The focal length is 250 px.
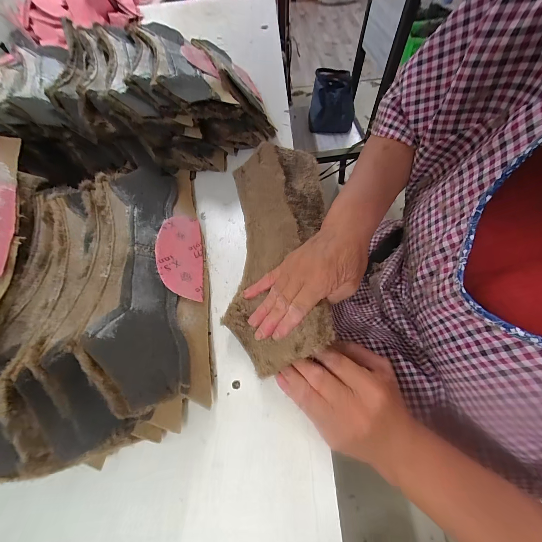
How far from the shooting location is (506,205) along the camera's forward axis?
20.6cm

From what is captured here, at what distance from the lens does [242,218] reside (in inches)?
14.98

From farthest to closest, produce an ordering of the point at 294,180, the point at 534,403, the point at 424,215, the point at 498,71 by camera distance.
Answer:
the point at 294,180 → the point at 424,215 → the point at 498,71 → the point at 534,403

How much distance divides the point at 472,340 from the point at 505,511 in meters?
0.134

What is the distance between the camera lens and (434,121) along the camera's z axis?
0.845 feet

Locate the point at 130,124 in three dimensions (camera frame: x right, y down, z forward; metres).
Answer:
(-0.217, -0.227, 0.394)

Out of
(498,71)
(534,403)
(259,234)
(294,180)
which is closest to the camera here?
(534,403)

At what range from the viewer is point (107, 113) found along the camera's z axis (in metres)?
0.397

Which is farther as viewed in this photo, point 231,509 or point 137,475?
point 137,475

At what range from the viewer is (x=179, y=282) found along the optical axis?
0.981ft

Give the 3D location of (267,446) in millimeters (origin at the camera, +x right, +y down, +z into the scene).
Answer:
(-3, 162, 227)

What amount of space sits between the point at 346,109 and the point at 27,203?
1058 mm

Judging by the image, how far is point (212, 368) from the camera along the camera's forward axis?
266 mm

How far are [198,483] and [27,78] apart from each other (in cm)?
66.4

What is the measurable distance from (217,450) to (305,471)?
3.21 inches

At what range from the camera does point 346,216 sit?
0.922 feet

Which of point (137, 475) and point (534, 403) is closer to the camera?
point (534, 403)

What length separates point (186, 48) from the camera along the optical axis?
497mm

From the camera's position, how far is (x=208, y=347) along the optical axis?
0.274 meters

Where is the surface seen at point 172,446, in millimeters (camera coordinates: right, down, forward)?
(-93, 167, 235)

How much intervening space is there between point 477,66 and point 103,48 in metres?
0.589

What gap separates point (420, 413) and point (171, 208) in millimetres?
422

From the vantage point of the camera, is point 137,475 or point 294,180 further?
point 294,180
